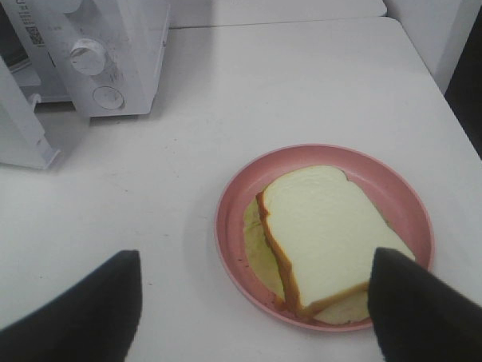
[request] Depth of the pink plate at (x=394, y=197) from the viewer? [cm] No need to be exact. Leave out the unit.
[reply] 42
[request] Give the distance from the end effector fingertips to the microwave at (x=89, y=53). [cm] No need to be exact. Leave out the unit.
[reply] 40
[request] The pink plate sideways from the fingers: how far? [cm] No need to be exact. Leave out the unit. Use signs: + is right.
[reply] 15
